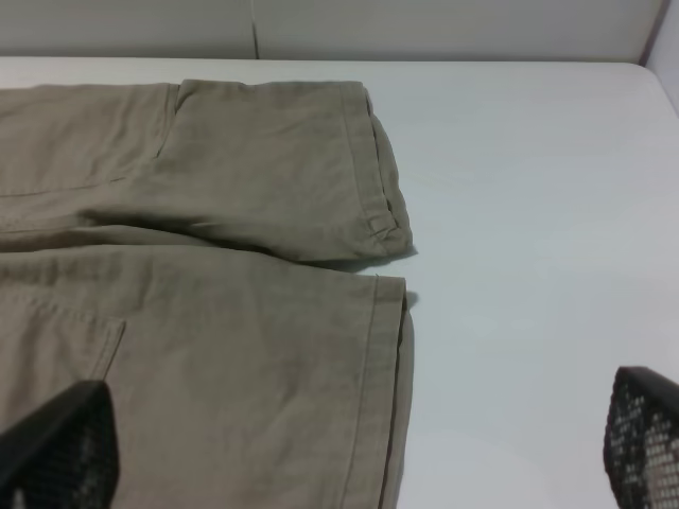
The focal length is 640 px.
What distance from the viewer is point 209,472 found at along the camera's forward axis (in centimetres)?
37.1

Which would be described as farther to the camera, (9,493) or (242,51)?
(242,51)

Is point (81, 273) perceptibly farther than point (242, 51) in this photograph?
No

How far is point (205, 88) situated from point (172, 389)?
330 millimetres

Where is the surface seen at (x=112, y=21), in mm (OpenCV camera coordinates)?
(-230, -235, 657)

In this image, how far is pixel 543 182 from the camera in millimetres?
550

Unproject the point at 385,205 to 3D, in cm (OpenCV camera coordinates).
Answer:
(3.6, -4.1, 52.5)

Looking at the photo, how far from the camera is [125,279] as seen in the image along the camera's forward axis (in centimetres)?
46.4

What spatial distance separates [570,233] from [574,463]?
194 mm

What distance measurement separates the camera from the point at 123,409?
397 millimetres

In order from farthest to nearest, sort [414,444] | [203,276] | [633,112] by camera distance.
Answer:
[633,112]
[203,276]
[414,444]

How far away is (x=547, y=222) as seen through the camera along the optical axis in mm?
518

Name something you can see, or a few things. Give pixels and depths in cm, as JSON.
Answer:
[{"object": "leg hems", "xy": [370, 212], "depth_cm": 51.9}]

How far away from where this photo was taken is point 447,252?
0.49m

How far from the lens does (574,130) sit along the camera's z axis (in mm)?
602

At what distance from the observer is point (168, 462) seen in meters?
0.38

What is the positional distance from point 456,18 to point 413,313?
1.155ft

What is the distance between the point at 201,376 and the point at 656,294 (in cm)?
32.5
